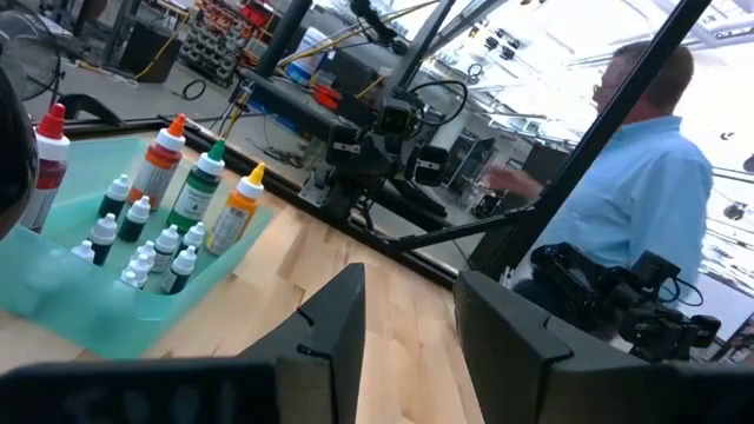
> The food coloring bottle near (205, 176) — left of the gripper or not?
Yes
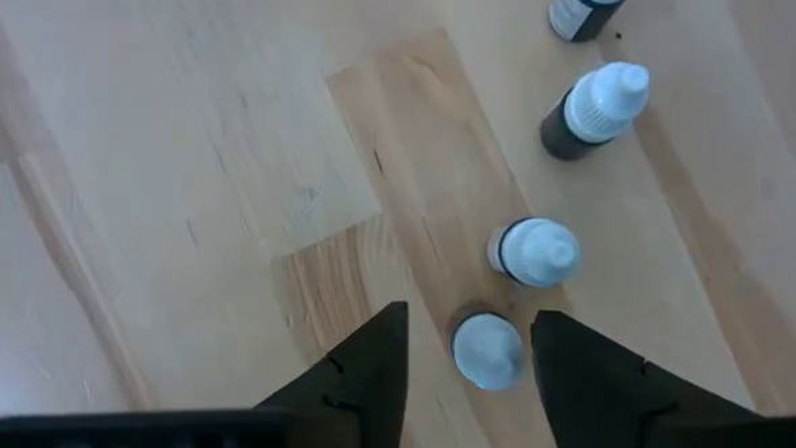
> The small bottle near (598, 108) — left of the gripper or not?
No
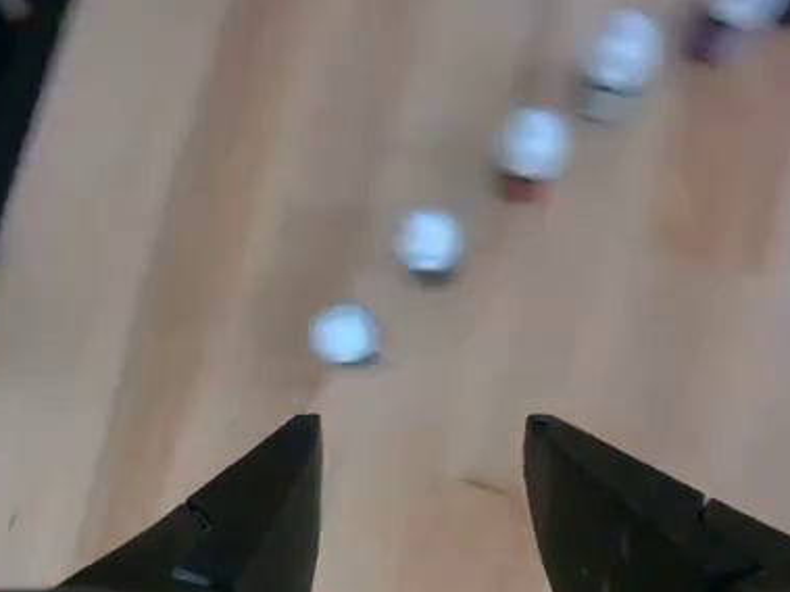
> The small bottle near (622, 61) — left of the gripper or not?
No
